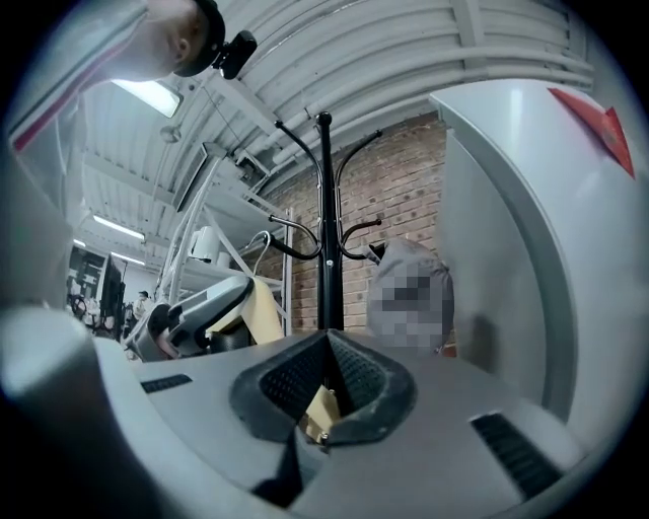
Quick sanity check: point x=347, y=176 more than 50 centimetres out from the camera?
Yes.
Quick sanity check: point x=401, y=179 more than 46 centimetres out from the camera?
Yes.
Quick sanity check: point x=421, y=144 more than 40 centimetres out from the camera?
Yes.
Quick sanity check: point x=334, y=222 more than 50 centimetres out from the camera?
No.
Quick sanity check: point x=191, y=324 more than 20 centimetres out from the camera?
No.
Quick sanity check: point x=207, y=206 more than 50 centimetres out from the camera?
Yes.
